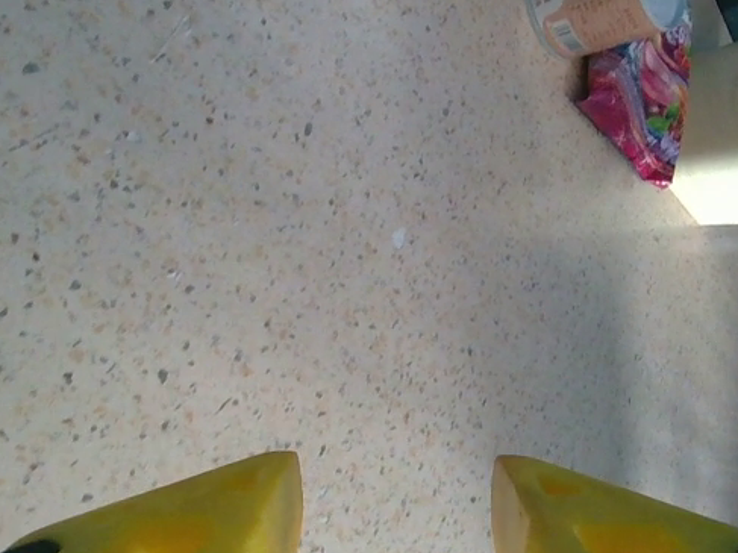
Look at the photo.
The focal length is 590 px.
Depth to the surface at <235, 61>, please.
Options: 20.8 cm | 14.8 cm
20.8 cm
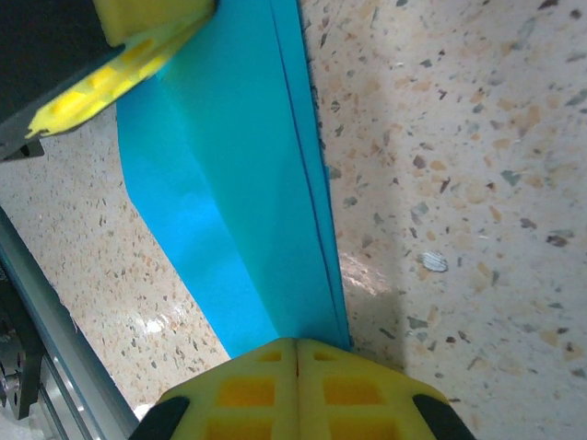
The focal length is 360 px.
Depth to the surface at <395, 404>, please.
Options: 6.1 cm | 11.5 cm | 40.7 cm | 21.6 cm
6.1 cm
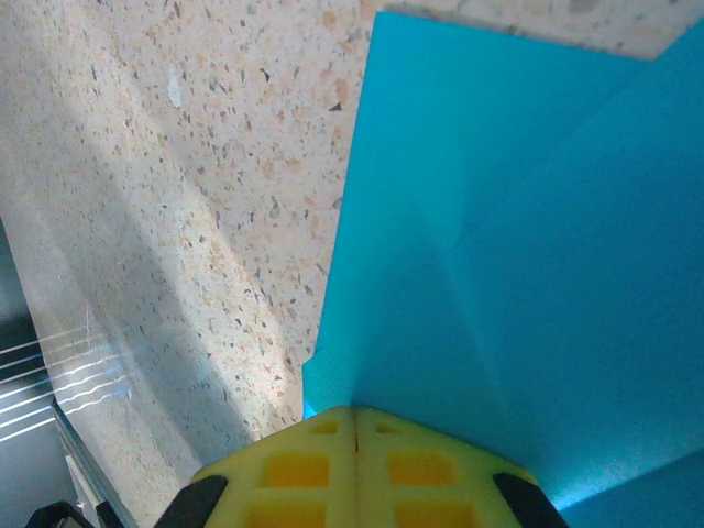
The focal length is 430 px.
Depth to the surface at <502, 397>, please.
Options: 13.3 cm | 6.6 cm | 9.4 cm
6.6 cm
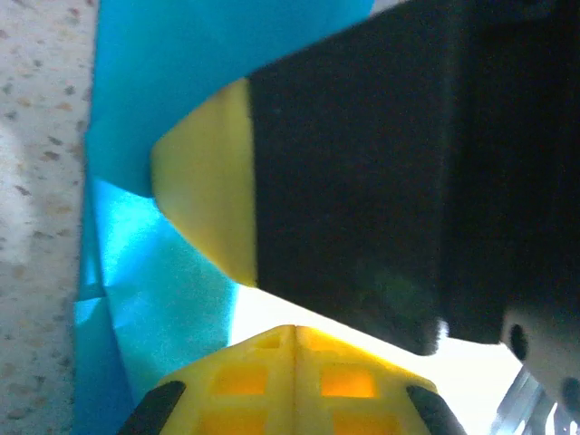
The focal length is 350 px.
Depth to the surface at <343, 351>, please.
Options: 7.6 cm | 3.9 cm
7.6 cm
